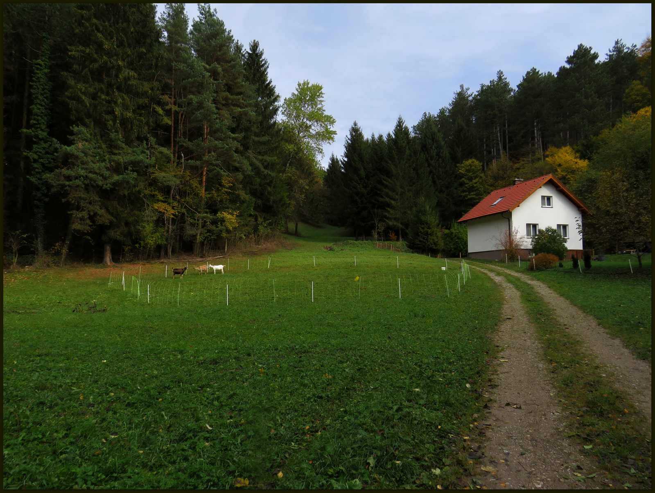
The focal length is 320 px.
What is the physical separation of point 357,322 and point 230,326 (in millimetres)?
4027

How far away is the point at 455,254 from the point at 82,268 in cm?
3743

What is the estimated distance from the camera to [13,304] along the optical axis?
13.3 meters

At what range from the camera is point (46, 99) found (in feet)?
77.4

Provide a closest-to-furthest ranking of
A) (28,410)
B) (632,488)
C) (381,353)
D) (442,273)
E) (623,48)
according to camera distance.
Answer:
1. (632,488)
2. (28,410)
3. (381,353)
4. (442,273)
5. (623,48)

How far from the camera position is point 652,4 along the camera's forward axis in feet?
14.9

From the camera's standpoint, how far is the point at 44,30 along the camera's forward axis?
81.2ft

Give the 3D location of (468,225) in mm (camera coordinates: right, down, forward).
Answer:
(16556, -2434, 37938)

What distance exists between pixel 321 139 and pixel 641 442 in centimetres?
4281

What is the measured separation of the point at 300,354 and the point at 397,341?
8.51 feet

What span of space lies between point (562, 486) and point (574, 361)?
167 inches

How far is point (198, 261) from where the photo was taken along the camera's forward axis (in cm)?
2831

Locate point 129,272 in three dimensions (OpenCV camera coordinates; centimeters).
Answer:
(-1381, 178, 2244)

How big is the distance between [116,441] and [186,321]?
268 inches

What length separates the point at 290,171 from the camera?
4366cm

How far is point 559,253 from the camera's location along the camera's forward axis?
77.4 ft

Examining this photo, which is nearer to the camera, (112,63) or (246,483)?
(246,483)

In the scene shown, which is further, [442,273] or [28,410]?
[442,273]

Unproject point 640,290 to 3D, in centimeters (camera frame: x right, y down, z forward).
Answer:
(1291, 180, 1330)

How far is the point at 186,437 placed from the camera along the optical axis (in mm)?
4367

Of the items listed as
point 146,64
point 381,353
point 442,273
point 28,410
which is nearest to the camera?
point 28,410

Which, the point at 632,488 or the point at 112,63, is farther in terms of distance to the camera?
the point at 112,63

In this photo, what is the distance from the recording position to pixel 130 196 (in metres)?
25.0
